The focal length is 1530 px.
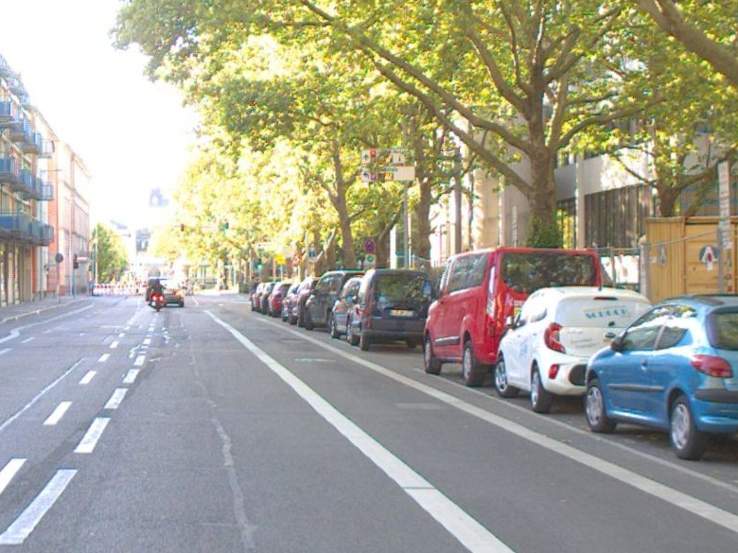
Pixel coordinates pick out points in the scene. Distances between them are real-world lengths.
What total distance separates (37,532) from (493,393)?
36.7 feet

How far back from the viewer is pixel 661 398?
1504 cm

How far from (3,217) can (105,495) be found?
64141 mm

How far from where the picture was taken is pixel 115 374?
21.6m

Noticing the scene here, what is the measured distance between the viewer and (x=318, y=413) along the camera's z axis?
16280mm

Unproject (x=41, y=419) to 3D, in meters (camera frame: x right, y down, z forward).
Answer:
(-3.30, 1.37, 15.14)

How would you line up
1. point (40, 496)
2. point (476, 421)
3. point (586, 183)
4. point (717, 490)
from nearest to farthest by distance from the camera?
point (40, 496) → point (717, 490) → point (476, 421) → point (586, 183)

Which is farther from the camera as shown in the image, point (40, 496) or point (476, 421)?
point (476, 421)

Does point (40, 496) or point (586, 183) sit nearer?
point (40, 496)

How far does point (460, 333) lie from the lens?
2416 cm

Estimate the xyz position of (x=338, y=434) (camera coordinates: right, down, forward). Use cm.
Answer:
(-29, 141, 1429)

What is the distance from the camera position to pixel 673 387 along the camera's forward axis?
14676mm

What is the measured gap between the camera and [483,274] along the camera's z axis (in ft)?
75.6

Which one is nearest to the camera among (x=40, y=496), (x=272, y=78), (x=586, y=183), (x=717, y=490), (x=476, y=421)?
(x=40, y=496)

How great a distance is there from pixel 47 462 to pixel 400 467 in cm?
280

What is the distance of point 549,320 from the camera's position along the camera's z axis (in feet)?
61.8

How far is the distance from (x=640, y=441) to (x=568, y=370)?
4061 millimetres

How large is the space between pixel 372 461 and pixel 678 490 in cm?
245

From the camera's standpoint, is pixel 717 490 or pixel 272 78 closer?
pixel 717 490

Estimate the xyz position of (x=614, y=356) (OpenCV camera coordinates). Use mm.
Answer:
(2533, 802, 16261)

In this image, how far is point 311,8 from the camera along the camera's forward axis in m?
40.4

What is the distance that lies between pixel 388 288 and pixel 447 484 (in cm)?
2312

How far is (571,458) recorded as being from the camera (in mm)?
12958
